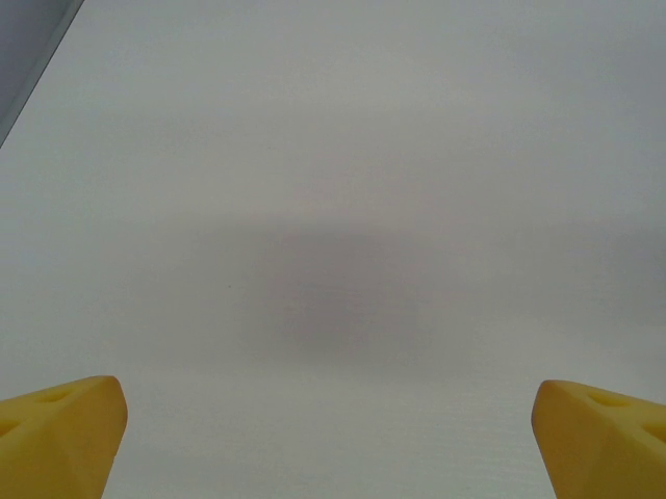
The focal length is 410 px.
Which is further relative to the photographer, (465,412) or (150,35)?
(150,35)

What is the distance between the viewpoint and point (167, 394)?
0.251 metres

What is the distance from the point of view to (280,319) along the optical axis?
0.875 feet

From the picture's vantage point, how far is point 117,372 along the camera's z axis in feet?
0.848

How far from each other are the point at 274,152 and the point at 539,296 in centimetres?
21.9

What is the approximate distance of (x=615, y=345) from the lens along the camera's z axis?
0.806ft

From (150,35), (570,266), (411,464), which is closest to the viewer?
(411,464)

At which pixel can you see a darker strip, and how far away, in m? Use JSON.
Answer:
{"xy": [26, 43], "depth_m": 0.406}

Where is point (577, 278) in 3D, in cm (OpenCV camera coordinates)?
(16.3, 1.9, 26.6)

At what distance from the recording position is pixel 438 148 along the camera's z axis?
1.040 feet

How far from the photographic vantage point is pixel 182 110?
1.151ft

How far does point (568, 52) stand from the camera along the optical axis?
35.2 cm

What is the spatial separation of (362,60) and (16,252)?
12.58 inches

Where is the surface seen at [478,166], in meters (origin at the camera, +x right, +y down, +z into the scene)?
(0.113, -0.063, 0.307)

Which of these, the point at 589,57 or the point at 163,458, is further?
the point at 589,57

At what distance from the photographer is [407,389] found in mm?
244

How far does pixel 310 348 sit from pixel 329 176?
5.17 inches

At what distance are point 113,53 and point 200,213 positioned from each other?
0.697ft
